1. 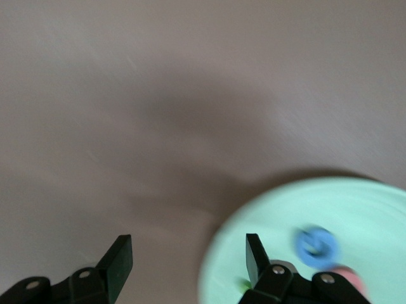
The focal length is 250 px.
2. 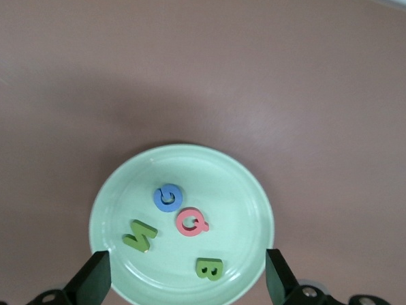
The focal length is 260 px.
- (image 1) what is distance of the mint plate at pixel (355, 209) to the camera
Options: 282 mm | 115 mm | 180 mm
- 180 mm
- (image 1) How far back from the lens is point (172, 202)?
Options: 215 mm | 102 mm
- 215 mm
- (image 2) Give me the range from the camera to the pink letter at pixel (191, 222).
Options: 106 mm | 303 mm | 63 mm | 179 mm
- 303 mm
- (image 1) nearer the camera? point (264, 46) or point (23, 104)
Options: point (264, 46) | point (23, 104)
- point (264, 46)
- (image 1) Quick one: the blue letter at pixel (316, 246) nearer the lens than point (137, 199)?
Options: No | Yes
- Yes
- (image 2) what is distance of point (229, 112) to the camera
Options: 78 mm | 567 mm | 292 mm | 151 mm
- 292 mm
